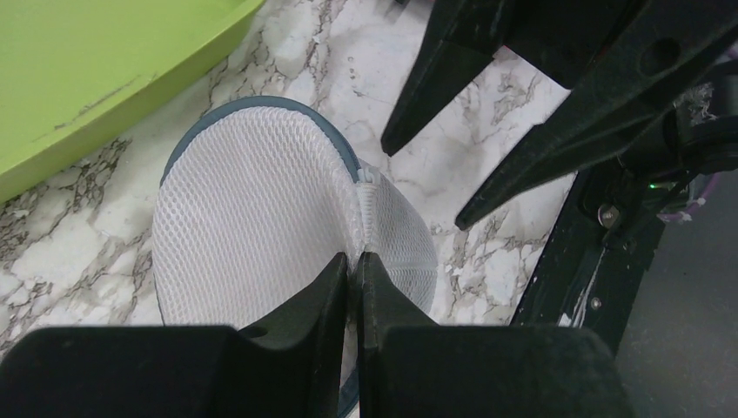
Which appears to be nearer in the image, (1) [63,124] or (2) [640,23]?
(2) [640,23]

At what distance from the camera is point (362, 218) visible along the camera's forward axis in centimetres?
14.3

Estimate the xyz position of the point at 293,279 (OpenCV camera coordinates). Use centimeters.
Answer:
(-3.6, 3.0, 17.1)

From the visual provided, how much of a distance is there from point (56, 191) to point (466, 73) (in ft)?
1.019

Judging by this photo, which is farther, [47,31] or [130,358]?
[47,31]

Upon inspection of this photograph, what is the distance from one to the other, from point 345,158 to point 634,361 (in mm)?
425

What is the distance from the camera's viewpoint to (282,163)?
0.546 feet

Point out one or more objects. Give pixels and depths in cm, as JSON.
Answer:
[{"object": "bag", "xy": [252, 218], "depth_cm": 18.2}]

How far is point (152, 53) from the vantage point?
0.317 meters

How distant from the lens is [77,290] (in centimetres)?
27.8

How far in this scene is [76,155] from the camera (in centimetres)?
27.8

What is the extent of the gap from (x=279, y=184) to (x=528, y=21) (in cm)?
12.7

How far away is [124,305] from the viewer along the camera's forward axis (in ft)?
0.936

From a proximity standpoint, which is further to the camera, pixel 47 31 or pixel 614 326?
pixel 614 326

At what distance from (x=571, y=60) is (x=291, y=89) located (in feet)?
0.833

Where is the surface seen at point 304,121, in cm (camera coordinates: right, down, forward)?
(-2.9, -3.9, 15.7)

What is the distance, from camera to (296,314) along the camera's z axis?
0.084 meters

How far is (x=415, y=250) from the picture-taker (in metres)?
0.218
